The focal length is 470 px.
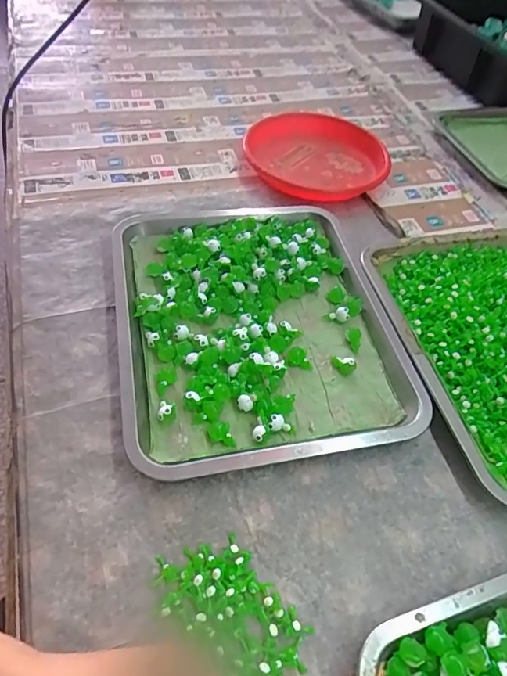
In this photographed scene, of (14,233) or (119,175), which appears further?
(119,175)

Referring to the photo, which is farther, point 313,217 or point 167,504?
point 313,217

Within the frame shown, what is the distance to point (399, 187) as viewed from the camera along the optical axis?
63.2 cm

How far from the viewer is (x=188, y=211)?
56.2cm

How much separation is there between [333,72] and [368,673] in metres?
0.852

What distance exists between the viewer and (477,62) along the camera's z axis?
2.486ft

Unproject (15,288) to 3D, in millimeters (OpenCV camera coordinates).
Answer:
(-243, -51, 478)

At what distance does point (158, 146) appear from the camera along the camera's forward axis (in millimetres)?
654

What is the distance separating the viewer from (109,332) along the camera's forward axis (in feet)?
1.490

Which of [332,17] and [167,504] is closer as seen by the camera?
[167,504]

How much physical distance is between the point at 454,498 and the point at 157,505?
237mm

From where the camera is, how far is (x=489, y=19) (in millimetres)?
883

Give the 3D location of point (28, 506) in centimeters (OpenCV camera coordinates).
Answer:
(-16.7, 12.5, 34.9)

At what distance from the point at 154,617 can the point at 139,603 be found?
1.4cm

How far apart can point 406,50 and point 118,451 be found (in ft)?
2.940

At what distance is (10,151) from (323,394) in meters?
0.532

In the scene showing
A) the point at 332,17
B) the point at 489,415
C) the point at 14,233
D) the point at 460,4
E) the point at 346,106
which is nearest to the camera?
the point at 489,415

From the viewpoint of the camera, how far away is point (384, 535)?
358 mm

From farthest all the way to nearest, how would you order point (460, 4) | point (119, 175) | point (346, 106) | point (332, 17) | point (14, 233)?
point (332, 17), point (460, 4), point (346, 106), point (119, 175), point (14, 233)

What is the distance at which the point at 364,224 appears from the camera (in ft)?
1.900

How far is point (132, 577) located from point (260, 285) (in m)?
0.290

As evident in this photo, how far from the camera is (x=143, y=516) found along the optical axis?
351mm

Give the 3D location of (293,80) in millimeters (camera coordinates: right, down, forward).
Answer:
(66, -429, 783)
